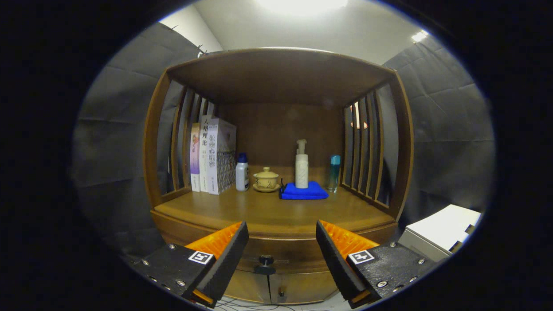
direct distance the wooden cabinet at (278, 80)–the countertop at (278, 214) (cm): 38.4
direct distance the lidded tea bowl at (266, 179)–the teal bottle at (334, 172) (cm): 22.7
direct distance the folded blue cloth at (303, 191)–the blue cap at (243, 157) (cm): 21.5
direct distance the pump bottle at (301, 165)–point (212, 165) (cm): 27.7
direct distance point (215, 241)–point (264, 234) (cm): 13.8
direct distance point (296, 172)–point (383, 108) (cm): 34.9
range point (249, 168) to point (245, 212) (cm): 28.4
